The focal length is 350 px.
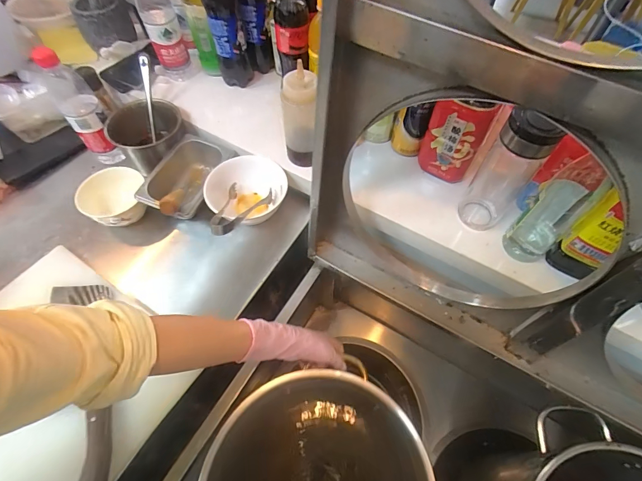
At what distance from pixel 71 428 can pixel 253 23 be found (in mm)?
754

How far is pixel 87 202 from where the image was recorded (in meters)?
0.65

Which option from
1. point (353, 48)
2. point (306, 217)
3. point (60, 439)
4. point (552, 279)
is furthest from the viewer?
point (306, 217)

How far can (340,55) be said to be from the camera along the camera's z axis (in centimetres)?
35.0

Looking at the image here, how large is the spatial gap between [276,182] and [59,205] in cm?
44.6

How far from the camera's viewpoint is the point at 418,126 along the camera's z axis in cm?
60.5

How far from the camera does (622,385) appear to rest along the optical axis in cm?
51.7

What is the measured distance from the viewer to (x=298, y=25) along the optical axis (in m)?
0.61

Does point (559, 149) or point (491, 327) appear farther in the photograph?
point (491, 327)

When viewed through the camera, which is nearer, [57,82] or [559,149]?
[559,149]

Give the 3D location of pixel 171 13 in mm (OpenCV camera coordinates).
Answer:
(-294, -448, 687)

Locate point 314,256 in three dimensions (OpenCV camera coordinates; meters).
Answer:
(-0.011, 0.028, 0.608)

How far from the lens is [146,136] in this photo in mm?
739

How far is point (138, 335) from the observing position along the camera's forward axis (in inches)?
14.65

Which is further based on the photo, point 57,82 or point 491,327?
point 57,82

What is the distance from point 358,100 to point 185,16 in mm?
537

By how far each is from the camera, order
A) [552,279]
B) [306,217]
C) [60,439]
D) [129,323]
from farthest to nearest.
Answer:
[306,217]
[552,279]
[60,439]
[129,323]

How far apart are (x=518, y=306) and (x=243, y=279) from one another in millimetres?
476

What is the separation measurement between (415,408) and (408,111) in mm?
641

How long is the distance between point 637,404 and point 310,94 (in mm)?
672

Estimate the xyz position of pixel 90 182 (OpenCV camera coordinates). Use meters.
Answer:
(-0.412, -0.105, 0.635)

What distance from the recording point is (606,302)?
0.39 m

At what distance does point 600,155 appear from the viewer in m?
0.31
